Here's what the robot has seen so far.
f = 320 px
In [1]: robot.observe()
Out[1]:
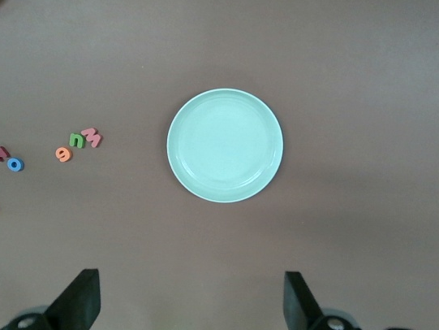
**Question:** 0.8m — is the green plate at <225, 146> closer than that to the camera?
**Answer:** Yes.

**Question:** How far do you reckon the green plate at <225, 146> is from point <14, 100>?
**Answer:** Roughly 0.38m.

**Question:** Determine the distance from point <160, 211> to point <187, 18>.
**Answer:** Roughly 0.34m.

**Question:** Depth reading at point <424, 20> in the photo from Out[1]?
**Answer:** Roughly 0.51m.

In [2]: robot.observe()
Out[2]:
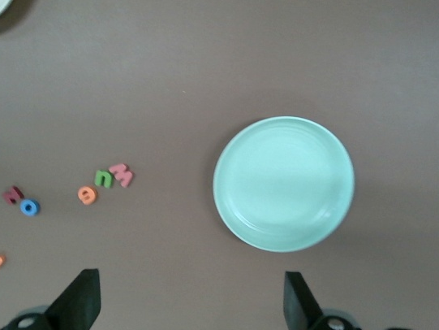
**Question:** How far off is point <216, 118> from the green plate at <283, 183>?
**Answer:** Roughly 0.14m.

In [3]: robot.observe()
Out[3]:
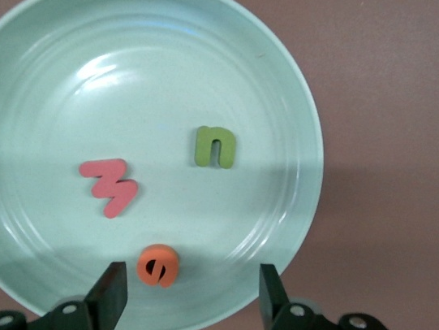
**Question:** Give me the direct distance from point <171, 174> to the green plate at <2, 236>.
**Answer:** Roughly 0.10m.

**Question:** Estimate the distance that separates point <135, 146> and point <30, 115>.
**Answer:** Roughly 0.06m.

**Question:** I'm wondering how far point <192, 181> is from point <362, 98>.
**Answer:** Roughly 0.12m.

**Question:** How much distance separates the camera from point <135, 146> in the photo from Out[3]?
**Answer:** Roughly 0.18m.

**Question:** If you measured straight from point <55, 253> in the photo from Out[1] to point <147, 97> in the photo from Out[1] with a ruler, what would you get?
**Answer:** Roughly 0.37m.

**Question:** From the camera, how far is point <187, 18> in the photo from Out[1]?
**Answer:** Roughly 0.51m.

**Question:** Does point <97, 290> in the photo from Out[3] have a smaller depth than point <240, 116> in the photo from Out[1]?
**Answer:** Yes.

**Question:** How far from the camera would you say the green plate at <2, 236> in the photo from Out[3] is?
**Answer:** Roughly 0.17m.

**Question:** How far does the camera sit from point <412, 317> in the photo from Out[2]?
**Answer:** Roughly 0.51m.

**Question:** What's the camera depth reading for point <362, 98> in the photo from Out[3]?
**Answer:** Roughly 0.20m.

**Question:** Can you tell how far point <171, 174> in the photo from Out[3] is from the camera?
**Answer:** Roughly 0.19m.

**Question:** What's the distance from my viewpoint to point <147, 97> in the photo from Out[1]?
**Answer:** Roughly 0.54m.

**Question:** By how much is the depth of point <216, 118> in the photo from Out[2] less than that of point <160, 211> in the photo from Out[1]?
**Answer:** 0.14m.

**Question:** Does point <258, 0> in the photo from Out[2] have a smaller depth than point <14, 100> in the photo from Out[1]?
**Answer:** Yes.

